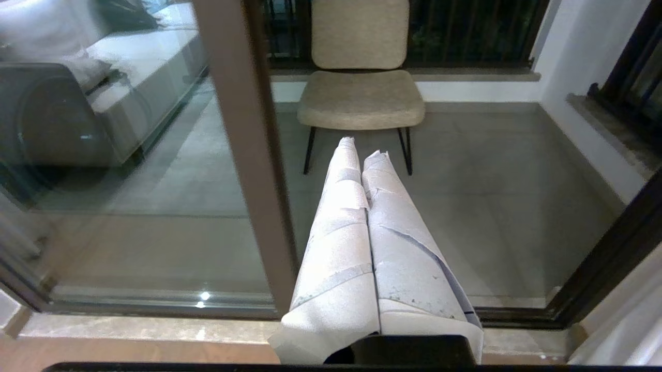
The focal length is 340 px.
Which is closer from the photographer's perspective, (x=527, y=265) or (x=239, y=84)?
(x=239, y=84)

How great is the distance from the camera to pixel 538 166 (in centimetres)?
188.5

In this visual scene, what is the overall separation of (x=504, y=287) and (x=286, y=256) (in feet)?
3.192

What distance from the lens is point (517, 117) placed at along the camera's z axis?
2.199 metres

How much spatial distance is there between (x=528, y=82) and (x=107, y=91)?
7.766 ft

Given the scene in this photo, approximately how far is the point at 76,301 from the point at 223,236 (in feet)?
2.606

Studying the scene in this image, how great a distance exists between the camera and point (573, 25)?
1.968 m

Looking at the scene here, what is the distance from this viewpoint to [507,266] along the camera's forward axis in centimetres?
147.1

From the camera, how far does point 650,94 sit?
5.214 feet

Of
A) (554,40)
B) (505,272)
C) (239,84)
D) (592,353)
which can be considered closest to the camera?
(239,84)

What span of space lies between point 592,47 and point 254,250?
2.128 m

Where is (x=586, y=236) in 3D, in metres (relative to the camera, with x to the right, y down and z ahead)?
(1.198, 0.190, 1.557)

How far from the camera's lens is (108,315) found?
130.1cm

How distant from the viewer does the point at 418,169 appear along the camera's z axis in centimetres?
191.1

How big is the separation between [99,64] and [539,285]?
1641 millimetres

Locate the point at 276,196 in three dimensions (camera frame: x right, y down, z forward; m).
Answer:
(-0.131, 0.003, 0.822)

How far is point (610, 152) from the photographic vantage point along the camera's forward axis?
1715mm

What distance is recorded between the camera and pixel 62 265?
3.735 feet

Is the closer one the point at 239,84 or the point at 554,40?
the point at 239,84

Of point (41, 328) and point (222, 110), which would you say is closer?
point (222, 110)

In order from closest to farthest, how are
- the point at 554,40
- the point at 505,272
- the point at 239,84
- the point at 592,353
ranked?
the point at 239,84 < the point at 592,353 < the point at 505,272 < the point at 554,40

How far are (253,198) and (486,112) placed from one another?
1970mm

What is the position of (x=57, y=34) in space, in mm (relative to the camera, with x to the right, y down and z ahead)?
(-470, -281, 576)
